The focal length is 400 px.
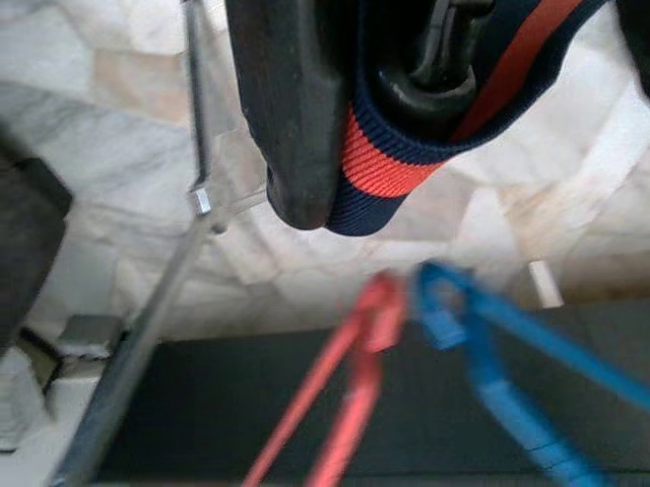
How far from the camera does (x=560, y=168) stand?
84.8cm

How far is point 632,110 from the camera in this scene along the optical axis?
758mm

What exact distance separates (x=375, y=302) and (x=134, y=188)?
95.5 cm

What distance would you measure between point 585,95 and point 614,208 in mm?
305

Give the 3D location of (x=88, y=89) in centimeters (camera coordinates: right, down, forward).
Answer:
(-46.0, -30.6, 78.8)

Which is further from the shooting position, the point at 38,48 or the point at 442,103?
the point at 38,48

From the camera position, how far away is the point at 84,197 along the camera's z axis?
96.2 cm

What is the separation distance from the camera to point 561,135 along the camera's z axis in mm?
798

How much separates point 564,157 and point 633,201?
0.215m

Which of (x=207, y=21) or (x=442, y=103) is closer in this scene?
(x=442, y=103)

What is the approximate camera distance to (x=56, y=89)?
0.793 metres

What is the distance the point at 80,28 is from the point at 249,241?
54.4 centimetres

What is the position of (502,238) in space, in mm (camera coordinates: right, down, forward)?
(425, -22, 991)

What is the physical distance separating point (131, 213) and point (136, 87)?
1.067 feet

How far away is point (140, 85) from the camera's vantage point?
77.5cm

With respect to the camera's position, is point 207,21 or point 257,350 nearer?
point 207,21

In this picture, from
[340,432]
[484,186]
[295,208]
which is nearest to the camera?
[295,208]

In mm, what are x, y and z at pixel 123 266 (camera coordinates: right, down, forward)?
(-564, 51, 1134)

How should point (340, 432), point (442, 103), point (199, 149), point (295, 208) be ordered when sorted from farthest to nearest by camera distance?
point (199, 149)
point (340, 432)
point (295, 208)
point (442, 103)

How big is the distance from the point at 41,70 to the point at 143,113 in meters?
0.194

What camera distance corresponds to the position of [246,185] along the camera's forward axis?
0.911 metres

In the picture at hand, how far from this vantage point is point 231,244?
1.047m

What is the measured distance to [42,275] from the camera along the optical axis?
0.830 meters
